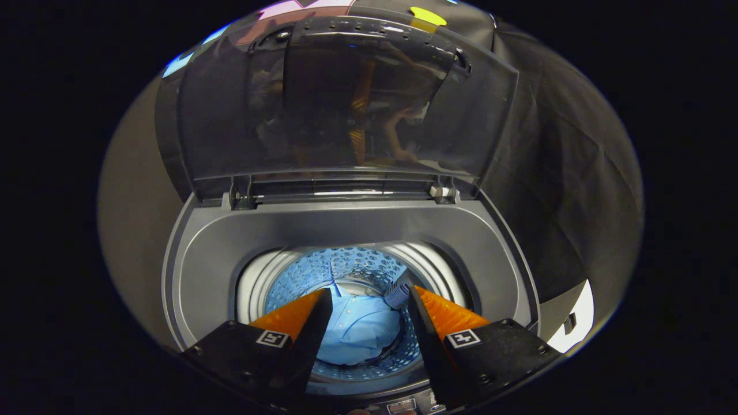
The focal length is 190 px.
What's the camera depth reading for the spot at pixel column 408, row 138?
A: 10.4 cm B: 17.4 cm C: 6.2 cm D: 29.2 cm
B

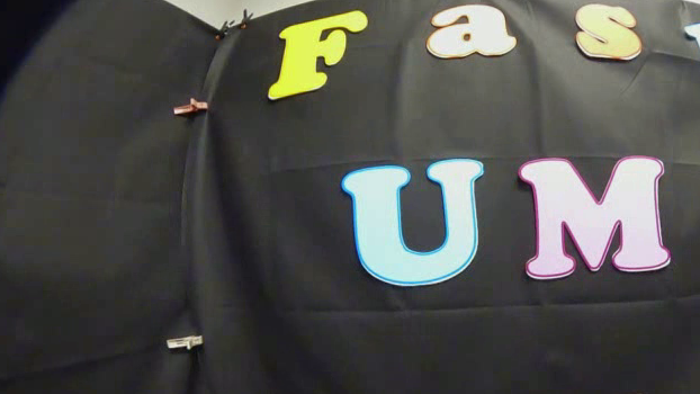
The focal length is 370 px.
What's the camera depth reading for the spot at pixel column 685, row 332?
A: 54.4 cm B: 26.9 cm C: 109.9 cm D: 13.3 cm
A

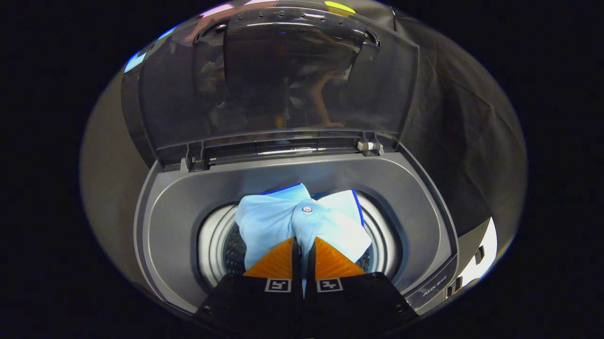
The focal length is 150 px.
What's the camera depth reading for the spot at pixel column 322, row 228?
A: 7.7 cm B: 14.1 cm
B

